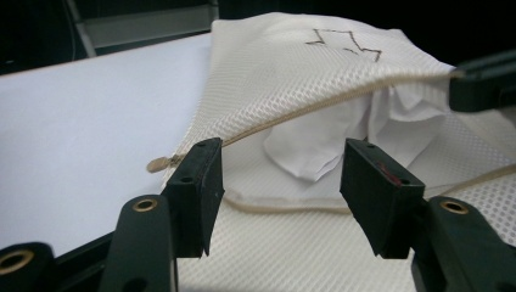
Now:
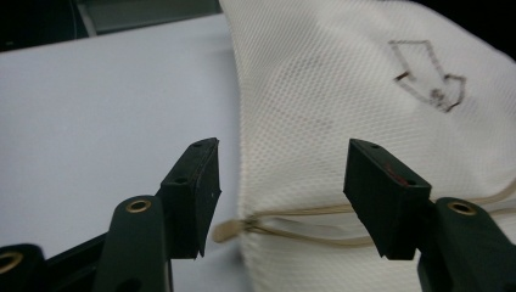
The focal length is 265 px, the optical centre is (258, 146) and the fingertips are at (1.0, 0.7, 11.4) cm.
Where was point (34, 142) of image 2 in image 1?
[46, 152]
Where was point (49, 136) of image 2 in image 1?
[59, 146]
